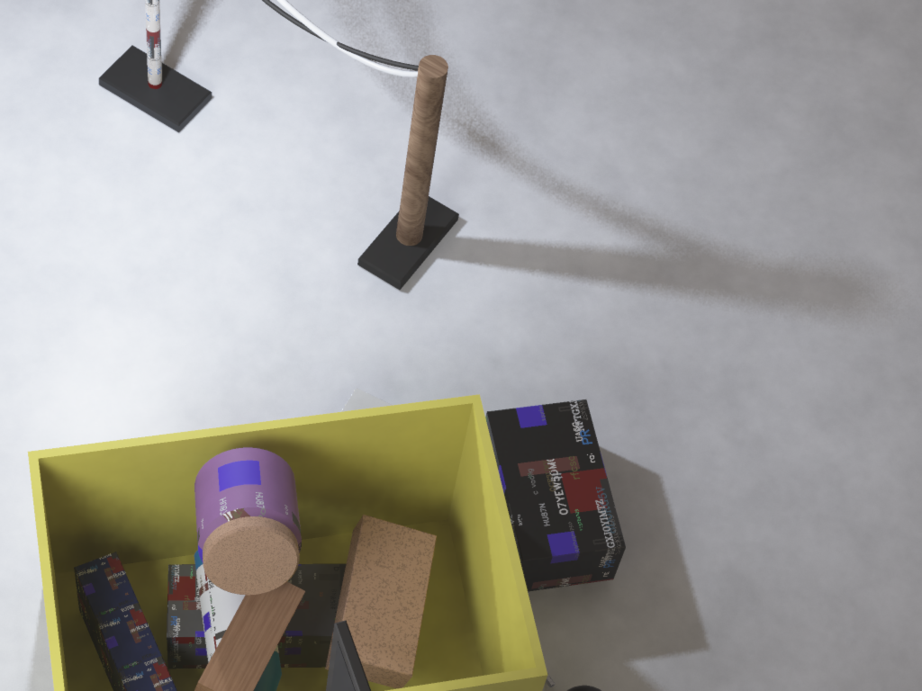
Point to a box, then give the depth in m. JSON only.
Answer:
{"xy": [385, 596], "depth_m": 1.765}

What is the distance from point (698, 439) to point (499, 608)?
359 millimetres

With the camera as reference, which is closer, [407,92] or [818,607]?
[818,607]

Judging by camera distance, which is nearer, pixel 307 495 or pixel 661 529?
pixel 307 495

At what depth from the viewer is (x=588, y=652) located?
1.88m

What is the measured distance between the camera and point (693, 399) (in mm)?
2036

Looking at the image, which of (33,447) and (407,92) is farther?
(407,92)

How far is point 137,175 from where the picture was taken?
210.9cm

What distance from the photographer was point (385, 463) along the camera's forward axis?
5.946ft

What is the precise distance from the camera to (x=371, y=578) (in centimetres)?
176.9

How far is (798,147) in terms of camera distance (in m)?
2.22

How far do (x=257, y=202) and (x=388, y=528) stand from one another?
1.503ft

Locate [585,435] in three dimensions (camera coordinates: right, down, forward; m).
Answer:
(0.116, 0.084, 1.920)

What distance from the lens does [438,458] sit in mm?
1824

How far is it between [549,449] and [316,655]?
0.949 feet

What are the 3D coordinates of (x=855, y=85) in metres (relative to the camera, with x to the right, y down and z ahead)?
(0.436, -0.287, 2.274)

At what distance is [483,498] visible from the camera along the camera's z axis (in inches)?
69.15

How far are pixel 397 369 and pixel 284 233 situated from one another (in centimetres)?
19.4
